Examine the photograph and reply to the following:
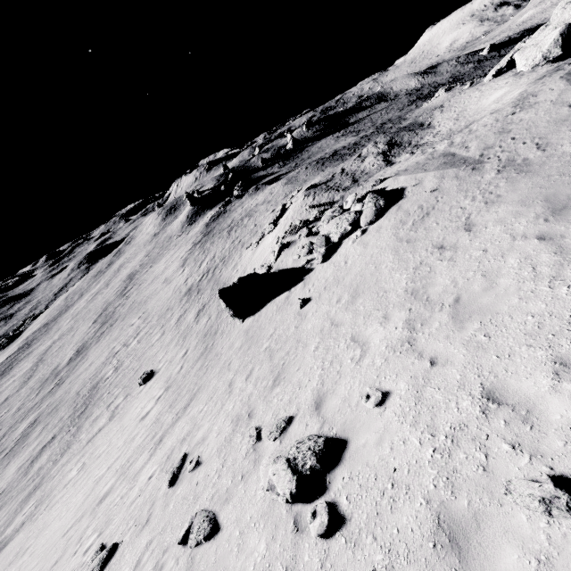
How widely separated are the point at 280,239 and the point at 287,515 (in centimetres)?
1733

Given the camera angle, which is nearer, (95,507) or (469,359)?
(469,359)

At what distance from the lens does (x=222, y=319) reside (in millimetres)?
19844

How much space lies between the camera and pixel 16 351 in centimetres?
6638

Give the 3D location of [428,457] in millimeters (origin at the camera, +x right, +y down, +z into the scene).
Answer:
(2365, 2836, 4715)

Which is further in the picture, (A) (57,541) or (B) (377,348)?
(A) (57,541)

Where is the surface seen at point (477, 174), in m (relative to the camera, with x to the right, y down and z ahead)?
(7.37, -4.26, 10.94)

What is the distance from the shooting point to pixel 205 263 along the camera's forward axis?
3588cm

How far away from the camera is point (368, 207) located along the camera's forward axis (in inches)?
545

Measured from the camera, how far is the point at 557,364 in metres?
4.55

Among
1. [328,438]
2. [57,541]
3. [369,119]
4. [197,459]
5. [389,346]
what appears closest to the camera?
[328,438]

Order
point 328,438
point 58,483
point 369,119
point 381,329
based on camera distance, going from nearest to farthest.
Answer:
point 328,438 < point 381,329 < point 58,483 < point 369,119

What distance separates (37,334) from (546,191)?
9401cm

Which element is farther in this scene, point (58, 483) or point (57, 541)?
point (58, 483)

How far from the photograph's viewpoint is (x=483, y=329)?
6.02 metres

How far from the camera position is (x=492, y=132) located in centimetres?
1258

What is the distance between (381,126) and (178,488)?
60.1 meters

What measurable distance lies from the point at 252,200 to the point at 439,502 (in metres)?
52.7

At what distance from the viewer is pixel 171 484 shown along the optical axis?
30.0ft

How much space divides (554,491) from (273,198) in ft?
140

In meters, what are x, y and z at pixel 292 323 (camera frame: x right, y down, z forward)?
(0.29, 1.66, 12.48)

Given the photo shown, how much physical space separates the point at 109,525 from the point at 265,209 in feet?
116

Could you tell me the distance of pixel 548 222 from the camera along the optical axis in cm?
716
